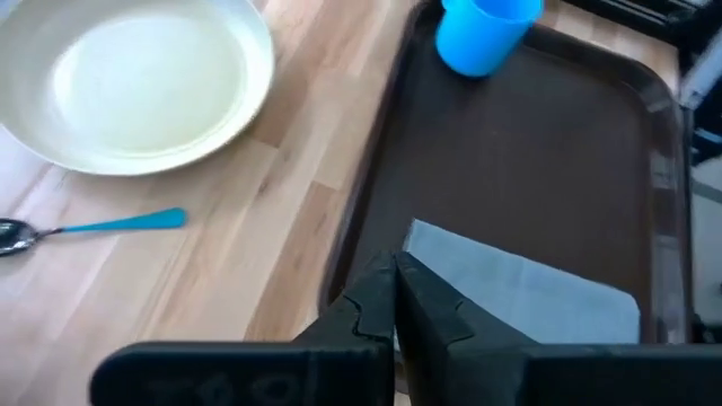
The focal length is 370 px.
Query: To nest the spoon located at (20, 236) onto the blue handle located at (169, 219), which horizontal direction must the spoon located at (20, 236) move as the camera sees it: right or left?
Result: Right
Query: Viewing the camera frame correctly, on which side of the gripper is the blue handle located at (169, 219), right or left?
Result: Left
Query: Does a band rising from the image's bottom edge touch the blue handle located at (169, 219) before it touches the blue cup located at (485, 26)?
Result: Yes
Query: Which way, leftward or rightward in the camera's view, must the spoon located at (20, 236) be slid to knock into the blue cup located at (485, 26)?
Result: Rightward
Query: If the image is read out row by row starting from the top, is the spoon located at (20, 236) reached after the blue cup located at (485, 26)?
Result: Yes
